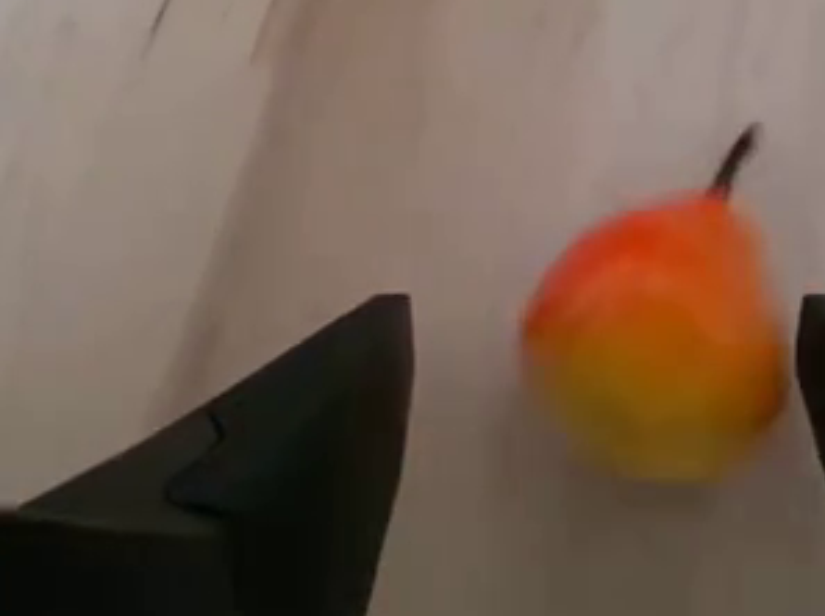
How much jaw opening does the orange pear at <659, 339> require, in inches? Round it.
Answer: 1 in
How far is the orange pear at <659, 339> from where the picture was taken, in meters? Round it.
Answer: 0.10 m
